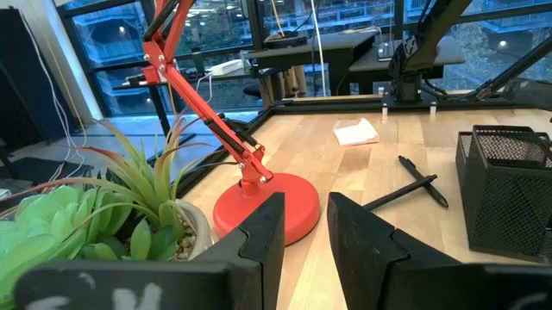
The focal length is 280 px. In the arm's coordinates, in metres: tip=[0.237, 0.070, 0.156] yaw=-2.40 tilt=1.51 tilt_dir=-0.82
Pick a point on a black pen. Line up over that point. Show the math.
Black pen: at (407, 164)
Spot straight below the gripper: below the image
Offset right in the image ≈ 0.185 m
Offset up in the image ≈ 0.323 m
Image right, in the arm's axes = (cos(yaw), sin(yaw)) = (cos(-2.40), sin(-2.40)) = (-0.737, -0.675)
Image up, in the arm's axes = (-sin(yaw), cos(yaw)) = (0.675, -0.737)
Move = offset right × image right + offset up × image up = 0.185 × (-0.737, -0.675) + 0.323 × (0.675, -0.737) = (0.082, -0.363) m
Target = tip + move = (0.237, 0.070) + (0.082, -0.363) = (0.319, -0.293) m
Length of the move = √(0.082² + (-0.363)²) = 0.372 m
Lined up before the move (within 0.02 m)? 0.372 ≥ 0.02, so no
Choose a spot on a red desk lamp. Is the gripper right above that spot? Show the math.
Red desk lamp: at (159, 38)
Spot straight below the gripper: below the image
Offset right in the image ≈ -0.168 m
Offset up in the image ≈ 0.327 m
Image right, in the arm's axes = (cos(yaw), sin(yaw)) = (cos(-2.40), sin(-2.40)) = (-0.737, -0.675)
Image up, in the arm's axes = (-sin(yaw), cos(yaw)) = (0.675, -0.737)
Move = offset right × image right + offset up × image up = -0.168 × (-0.737, -0.675) + 0.327 × (0.675, -0.737) = (0.345, -0.128) m
Target = tip + move = (0.237, 0.070) + (0.345, -0.128) = (0.582, -0.058) m
Length of the move = √(0.345² + (-0.128)²) = 0.368 m
Lined up (within 0.02 m)? 0.368 ≥ 0.02, so no
